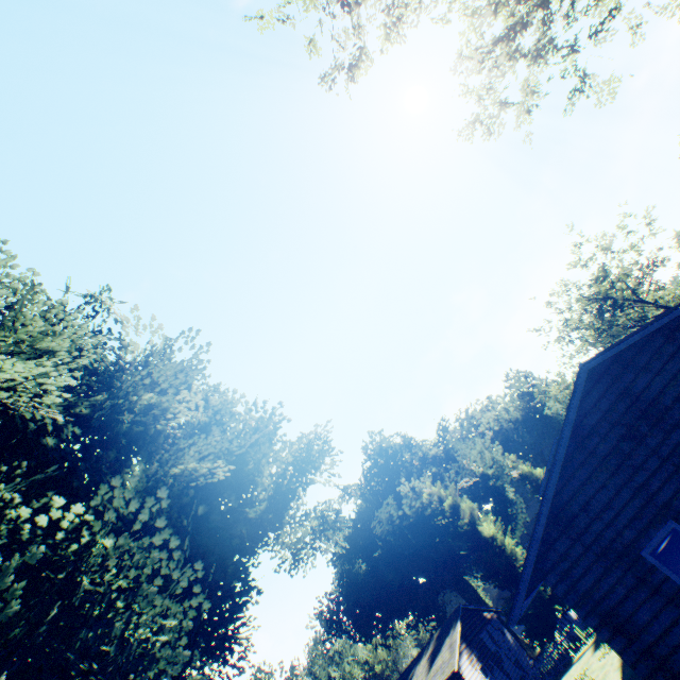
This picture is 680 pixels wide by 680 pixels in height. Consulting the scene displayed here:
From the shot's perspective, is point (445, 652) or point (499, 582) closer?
point (445, 652)

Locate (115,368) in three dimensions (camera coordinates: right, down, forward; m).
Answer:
(-15.04, 1.88, 22.75)

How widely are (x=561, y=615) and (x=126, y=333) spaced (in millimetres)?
41097

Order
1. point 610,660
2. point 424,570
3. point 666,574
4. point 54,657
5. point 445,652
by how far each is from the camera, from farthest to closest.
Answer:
point 424,570
point 445,652
point 610,660
point 54,657
point 666,574

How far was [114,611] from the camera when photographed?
13.6m

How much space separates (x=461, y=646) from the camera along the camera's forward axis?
24625 mm

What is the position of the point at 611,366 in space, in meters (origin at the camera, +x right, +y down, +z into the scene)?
(7.23, 0.69, 9.05)

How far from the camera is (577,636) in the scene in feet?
77.5

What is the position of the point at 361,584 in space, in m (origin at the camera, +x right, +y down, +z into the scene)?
(2.46, 27.64, 38.38)

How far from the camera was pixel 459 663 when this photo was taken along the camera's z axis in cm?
2309

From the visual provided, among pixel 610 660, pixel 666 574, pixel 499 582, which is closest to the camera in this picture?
pixel 666 574

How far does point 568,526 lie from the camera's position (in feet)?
28.3

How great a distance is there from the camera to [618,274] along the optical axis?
1601 inches

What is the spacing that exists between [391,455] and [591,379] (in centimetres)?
4504

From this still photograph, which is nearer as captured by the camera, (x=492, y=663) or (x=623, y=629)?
(x=623, y=629)

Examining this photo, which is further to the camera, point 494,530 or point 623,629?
point 494,530

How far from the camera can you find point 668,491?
7773mm

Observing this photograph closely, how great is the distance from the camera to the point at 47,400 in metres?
15.7

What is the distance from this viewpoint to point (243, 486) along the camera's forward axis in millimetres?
26984

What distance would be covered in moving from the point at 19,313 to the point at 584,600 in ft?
86.7

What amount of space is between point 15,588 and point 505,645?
3380 centimetres

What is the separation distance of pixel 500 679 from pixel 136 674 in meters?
24.3

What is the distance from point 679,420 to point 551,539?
4.19m
